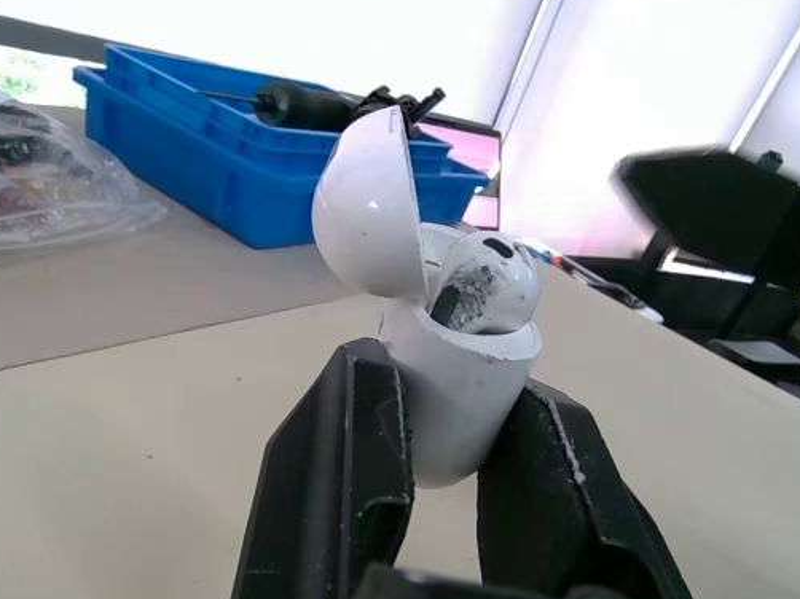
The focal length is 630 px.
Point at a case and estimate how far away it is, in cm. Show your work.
Position in the image: (439, 375)
Edges: (358, 121), (492, 441)
Apparent span = √((492 - 358)² + (441 - 121)²) = 347 px
Actual span ≈ 4.7 cm
Distance from the camera = focal length · actual span / apparent span = 630 · 4.7 / 347 = 8.5 cm
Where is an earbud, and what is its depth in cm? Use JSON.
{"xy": [485, 284], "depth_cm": 7.9}
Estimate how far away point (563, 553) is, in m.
0.07
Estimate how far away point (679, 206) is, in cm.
15.7
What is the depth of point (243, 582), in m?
0.06
